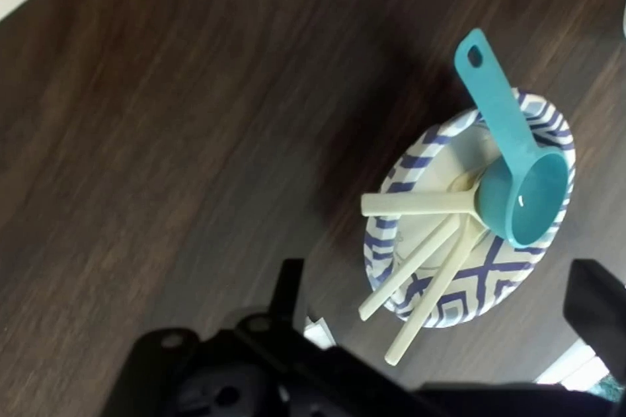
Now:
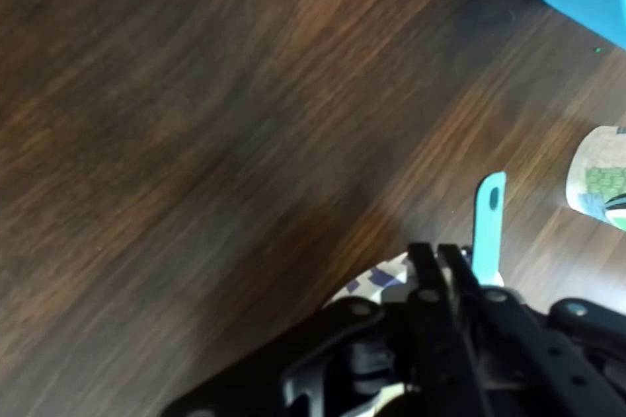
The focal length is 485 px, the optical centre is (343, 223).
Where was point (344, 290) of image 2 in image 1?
[389, 170]
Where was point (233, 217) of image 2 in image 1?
[285, 134]
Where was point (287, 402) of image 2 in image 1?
on the gripper
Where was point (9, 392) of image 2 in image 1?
[176, 264]
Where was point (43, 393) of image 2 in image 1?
[194, 264]
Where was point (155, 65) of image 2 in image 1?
[201, 44]
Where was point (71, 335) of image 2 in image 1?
[200, 228]
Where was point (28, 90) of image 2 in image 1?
[131, 86]
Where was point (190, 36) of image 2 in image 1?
[219, 15]
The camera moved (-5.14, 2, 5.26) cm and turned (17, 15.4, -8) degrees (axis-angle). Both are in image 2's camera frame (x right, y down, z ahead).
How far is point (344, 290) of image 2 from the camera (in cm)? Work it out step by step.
Same point in image 1: (389, 170)
Lens distortion: small
Corrected for the turn = (389, 170) rotated by (-17, -15.4, 8) degrees = (254, 314)
Shift in x = 254 - 344 = -90 px
Pixels from centre = 254 - 343 = -89 px
Depth = (focal length * move right - pixels from centre * move ahead) / shift = (485 * (-5.14) - (-89) * 5.26) / (-90) = (-2492.9 - (-468.14)) / (-90) = -2024.76 / (-90) = 22.5 cm
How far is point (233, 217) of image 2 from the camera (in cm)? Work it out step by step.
Same point in image 1: (285, 134)
Lens distortion: small
Corrected for the turn = (285, 134) rotated by (-17, -15.4, 8) degrees = (150, 261)
Shift in x = 150 - 233 = -83 px
Pixels from centre = 150 - 343 = -193 px
Depth = (focal length * move right - pixels from centre * move ahead) / shift = (485 * (-5.14) - (-193) * 5.26) / (-83) = (-2492.9 - (-1015.18)) / (-83) = -1477.72 / (-83) = 17.8 cm
